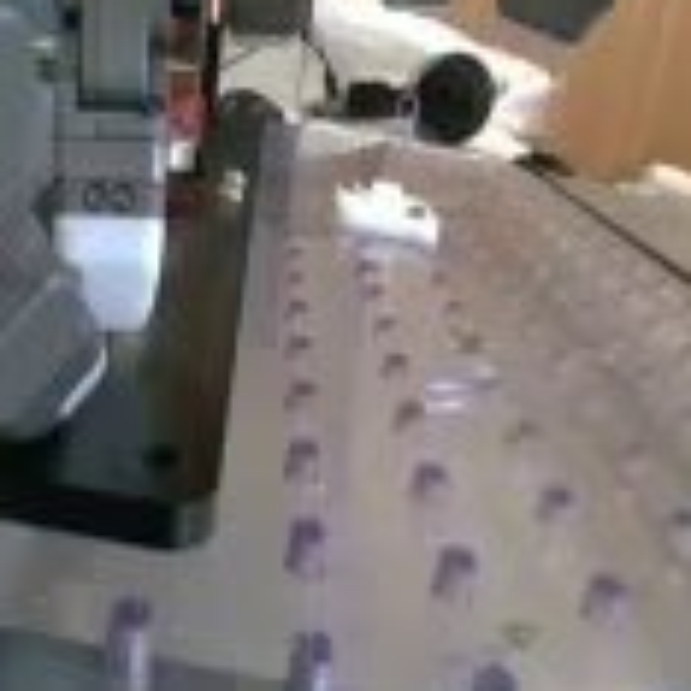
Determine the distance from the bar near x=174, y=333 to pixel x=351, y=516. Use mm.
=> About 54 millimeters
Compute the depth of the bar near x=174, y=333 in camera coordinates. Use mm.
=> About 173 millimeters
Between pixel x=528, y=493 and pixel x=315, y=103, how much farther out is the latter? Use mm.
=> About 1107 millimeters
Pixel x=239, y=50 or pixel x=292, y=569: which one is nearer the camera?
=> Pixel x=292, y=569
Any idea how far pixel x=315, y=103 is from pixel x=587, y=552? Use mm.
=> About 1167 millimeters
